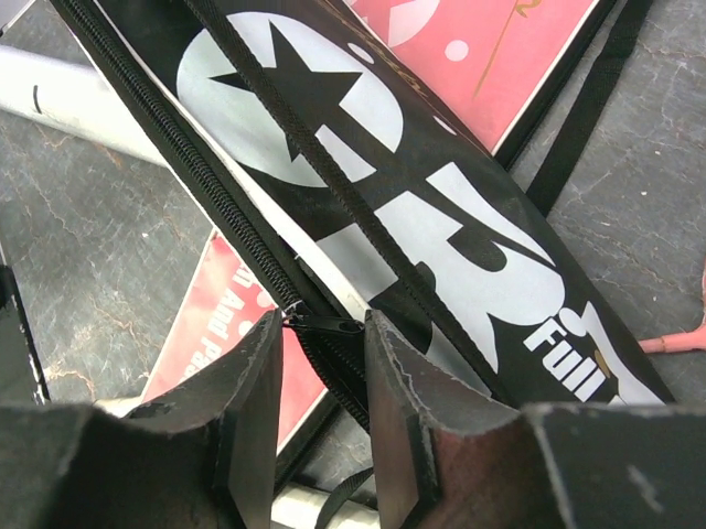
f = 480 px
Question: the depth at pixel [239, 60]? Roughly is fine. Write numbers in words.
Answer: seven inches

Question: Find the distance between pixel [239, 60] and pixel [513, 52]. Roughly is fine. Write numbers in words.
Answer: nine inches

Question: From where the camera stands, is pixel [500, 322] or pixel [413, 67] closer?
Answer: pixel [500, 322]

Question: Estimate how far pixel [392, 209] lies from pixel [413, 67] in the physical scene. Roughly is fine. Write numbers in words.
Answer: eight inches

Question: Can you see whether pixel [513, 52] or pixel [76, 385] is farther from the camera?
Answer: pixel [76, 385]

